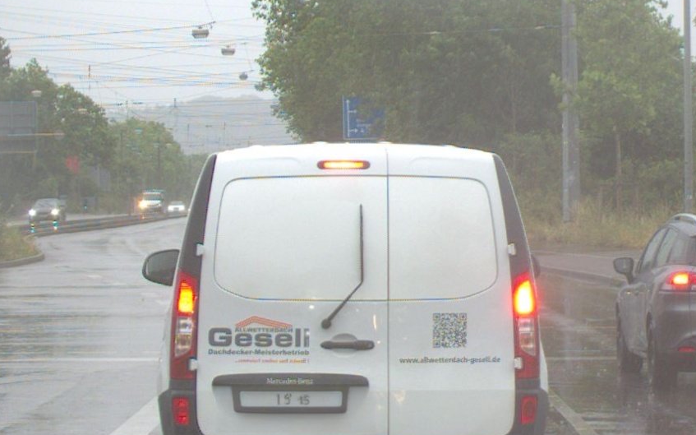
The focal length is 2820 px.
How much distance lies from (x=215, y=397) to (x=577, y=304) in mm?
1635

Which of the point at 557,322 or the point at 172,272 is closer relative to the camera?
the point at 557,322

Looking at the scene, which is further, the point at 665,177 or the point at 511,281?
the point at 665,177

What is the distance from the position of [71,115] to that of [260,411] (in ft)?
4.99

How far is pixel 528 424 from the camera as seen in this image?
12.3m

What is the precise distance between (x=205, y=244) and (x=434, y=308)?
201cm

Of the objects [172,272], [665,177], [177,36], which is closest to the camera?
[177,36]

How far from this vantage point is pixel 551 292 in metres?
12.4

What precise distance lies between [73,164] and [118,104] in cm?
33

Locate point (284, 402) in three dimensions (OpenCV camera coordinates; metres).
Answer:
(-0.28, 0.81, 12.34)

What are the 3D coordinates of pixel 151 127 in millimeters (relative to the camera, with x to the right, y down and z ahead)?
(-856, -392, 12327)

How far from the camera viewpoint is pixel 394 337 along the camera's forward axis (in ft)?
40.3

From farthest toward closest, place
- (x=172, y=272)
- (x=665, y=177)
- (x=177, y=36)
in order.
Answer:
(x=665, y=177), (x=172, y=272), (x=177, y=36)

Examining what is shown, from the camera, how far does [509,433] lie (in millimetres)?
12310

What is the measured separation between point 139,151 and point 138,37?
50cm

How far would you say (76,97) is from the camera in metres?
12.3

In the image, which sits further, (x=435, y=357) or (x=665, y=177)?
(x=665, y=177)

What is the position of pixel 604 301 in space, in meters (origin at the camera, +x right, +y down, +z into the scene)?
(1.12, 0.36, 12.29)

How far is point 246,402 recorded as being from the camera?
12.3m

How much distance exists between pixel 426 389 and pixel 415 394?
57 millimetres

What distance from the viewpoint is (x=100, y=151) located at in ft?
40.2

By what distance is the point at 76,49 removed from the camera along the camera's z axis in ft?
40.6

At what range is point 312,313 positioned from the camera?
40.2 ft
